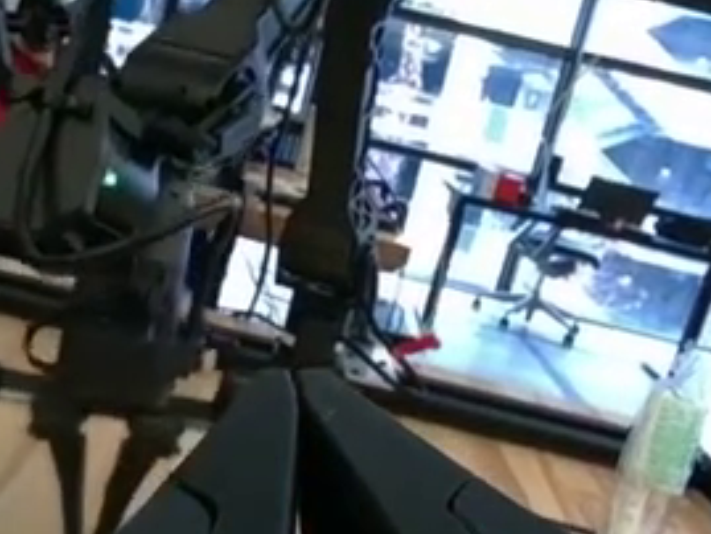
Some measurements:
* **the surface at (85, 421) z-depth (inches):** 16.6
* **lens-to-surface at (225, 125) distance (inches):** 17.4
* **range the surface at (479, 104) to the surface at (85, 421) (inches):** 161.1
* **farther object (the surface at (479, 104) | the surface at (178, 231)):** surface at (479, 104)
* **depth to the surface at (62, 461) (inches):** 16.8
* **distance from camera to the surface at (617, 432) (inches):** 33.0
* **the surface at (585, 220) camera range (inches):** 160.7
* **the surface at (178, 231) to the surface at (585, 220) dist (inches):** 150.4
